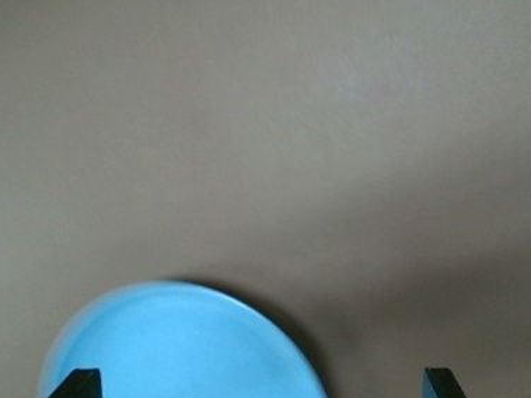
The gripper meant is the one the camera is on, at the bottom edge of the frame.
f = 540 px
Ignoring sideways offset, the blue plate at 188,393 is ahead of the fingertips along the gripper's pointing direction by 19.2 centimetres.
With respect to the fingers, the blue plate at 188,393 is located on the left.
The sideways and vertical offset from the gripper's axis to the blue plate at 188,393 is 6.4 centimetres to the left and 10.3 centimetres down.
